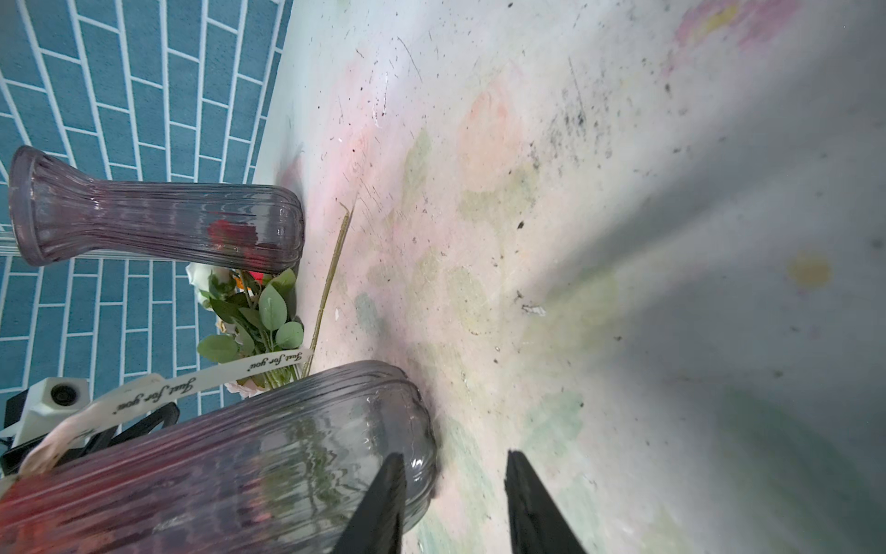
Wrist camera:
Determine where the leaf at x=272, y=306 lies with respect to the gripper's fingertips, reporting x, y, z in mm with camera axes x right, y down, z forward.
(-220, -30, 292)
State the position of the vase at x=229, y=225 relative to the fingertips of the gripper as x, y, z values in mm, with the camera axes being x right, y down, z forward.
(-245, -116, 251)
